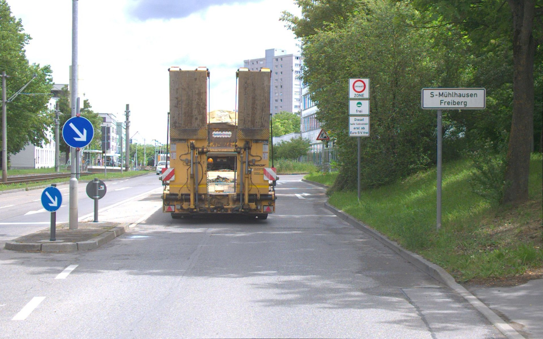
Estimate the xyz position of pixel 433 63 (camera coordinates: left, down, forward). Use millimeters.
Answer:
(-5598, -3484, 33025)

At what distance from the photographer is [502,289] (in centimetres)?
1108

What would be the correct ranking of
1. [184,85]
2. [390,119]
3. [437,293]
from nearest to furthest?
[437,293] → [184,85] → [390,119]

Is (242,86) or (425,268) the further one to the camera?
(242,86)

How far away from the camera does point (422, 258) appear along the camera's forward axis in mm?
13708

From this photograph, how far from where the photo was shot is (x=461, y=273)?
39.4ft

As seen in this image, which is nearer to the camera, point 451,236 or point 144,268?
point 144,268

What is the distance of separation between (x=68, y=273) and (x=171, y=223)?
9292 millimetres

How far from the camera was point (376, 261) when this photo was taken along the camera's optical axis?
14.3 meters

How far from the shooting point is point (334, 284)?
38.4 ft

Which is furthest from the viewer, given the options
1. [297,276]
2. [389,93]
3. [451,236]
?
[389,93]

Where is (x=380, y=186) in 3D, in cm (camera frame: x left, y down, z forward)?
(-376, 68, 3288)

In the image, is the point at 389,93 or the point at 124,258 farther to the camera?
the point at 389,93

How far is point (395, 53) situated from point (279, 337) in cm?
2436

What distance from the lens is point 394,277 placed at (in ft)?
40.5

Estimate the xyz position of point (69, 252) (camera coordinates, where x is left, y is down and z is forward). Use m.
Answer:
(3.07, 1.33, 14.91)

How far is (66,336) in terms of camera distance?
8.14 m

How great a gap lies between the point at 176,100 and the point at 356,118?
816 cm

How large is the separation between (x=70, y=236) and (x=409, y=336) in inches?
368

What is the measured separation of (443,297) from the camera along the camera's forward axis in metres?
10.6

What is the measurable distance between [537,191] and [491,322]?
9.42m

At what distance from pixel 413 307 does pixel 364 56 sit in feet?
74.3

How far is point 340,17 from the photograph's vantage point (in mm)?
34852
